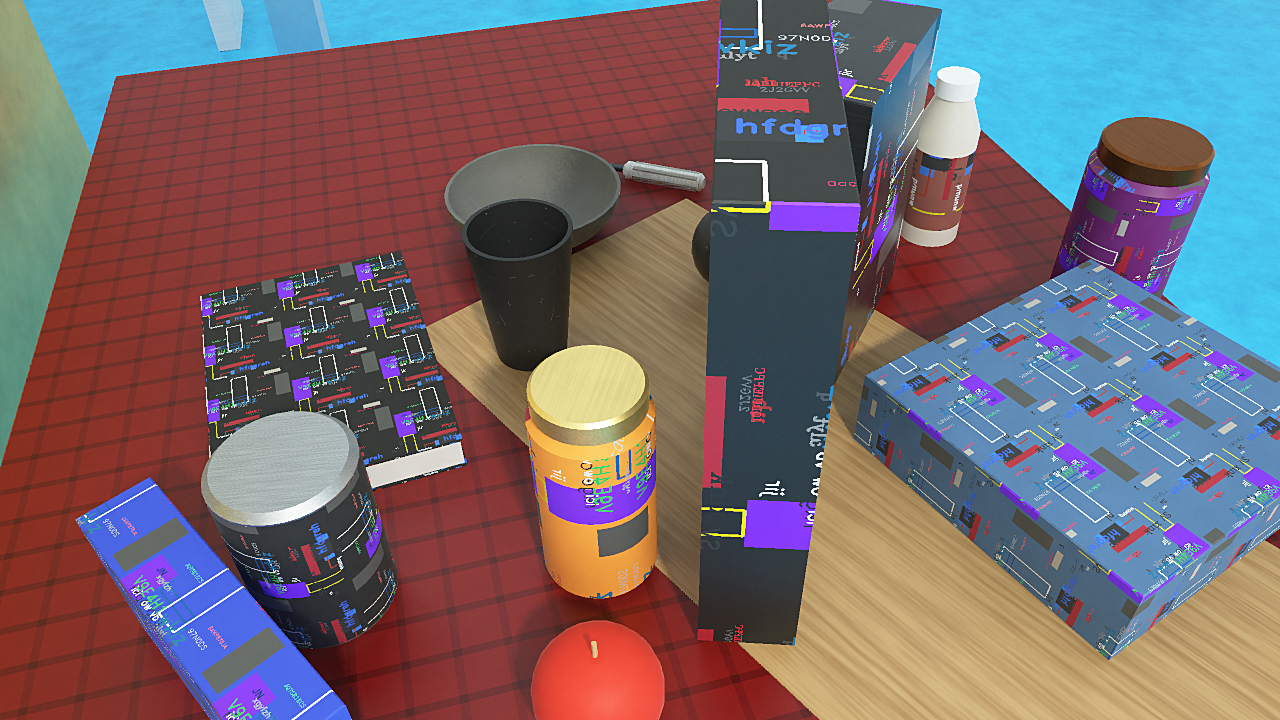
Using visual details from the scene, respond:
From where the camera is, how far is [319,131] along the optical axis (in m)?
0.94

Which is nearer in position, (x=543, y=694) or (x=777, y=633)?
(x=543, y=694)

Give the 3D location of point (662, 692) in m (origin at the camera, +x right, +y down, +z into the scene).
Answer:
(0.010, 0.155, 0.456)

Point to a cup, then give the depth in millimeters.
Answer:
(524, 283), 616 millimeters

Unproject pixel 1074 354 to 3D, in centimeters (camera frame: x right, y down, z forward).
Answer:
(26.3, -0.3, 59.5)

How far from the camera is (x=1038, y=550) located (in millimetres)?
515

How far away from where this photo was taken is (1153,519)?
1.639 feet

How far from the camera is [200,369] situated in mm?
687

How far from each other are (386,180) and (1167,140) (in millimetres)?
614

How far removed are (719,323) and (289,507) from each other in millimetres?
221

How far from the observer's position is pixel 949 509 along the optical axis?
0.57m

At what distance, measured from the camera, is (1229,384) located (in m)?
0.57

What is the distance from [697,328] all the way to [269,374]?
294 mm

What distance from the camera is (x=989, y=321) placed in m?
0.62

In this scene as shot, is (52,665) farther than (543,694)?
Yes

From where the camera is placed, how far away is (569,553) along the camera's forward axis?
0.51 metres

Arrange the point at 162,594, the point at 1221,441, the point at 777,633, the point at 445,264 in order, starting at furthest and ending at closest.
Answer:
the point at 445,264, the point at 1221,441, the point at 777,633, the point at 162,594

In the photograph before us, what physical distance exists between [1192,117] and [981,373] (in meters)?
2.27
